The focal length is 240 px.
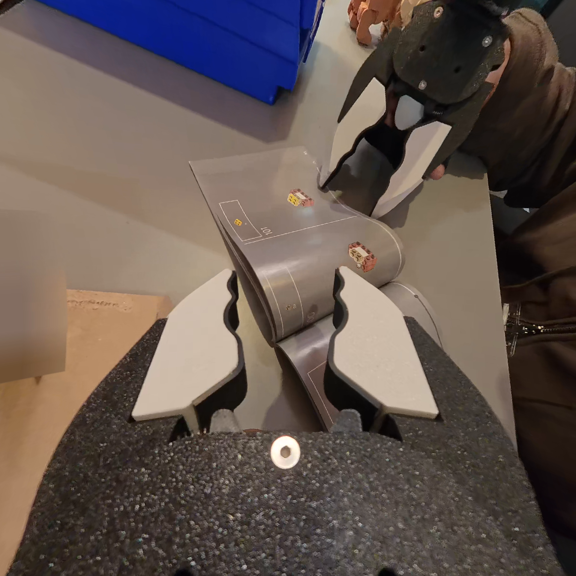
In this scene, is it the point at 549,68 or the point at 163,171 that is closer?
the point at 163,171

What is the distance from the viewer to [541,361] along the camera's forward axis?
0.815ft

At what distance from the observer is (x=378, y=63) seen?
7.67 inches

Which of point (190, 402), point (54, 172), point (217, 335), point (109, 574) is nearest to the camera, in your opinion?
point (109, 574)

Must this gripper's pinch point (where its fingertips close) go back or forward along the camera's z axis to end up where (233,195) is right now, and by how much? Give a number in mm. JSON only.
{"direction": "forward", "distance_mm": 79}

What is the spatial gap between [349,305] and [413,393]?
0.040 metres

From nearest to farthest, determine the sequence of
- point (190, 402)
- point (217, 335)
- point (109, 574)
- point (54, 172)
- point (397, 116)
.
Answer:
point (109, 574)
point (190, 402)
point (217, 335)
point (54, 172)
point (397, 116)

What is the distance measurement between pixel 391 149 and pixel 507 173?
21.9 centimetres

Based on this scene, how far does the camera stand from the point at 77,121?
0.209 meters

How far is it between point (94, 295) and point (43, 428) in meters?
0.080

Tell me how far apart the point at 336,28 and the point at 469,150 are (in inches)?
11.03

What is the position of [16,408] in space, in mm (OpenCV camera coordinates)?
(-153, 68, 137)

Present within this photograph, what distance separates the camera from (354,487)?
1.77 inches

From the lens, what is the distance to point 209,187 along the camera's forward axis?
220 millimetres

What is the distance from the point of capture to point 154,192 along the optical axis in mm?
205

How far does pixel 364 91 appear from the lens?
20.3cm

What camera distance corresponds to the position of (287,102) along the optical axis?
28.9cm

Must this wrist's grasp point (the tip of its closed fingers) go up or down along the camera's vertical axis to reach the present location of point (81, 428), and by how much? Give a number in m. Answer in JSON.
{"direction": "down", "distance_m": 0.043}

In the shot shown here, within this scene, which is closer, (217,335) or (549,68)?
(217,335)

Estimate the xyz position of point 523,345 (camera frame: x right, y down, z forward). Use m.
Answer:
(0.263, 0.064, 0.270)

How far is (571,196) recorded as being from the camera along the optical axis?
27.1 cm

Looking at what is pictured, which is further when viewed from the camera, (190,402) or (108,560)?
(190,402)

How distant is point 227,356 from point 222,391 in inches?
0.43

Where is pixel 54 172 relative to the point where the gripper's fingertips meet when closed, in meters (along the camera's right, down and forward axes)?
(-0.182, -0.081, 0.045)

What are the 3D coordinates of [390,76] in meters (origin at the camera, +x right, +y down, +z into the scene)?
(0.083, -0.172, 0.197)

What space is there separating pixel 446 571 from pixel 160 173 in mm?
265

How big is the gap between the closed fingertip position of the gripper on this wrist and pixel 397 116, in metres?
0.196
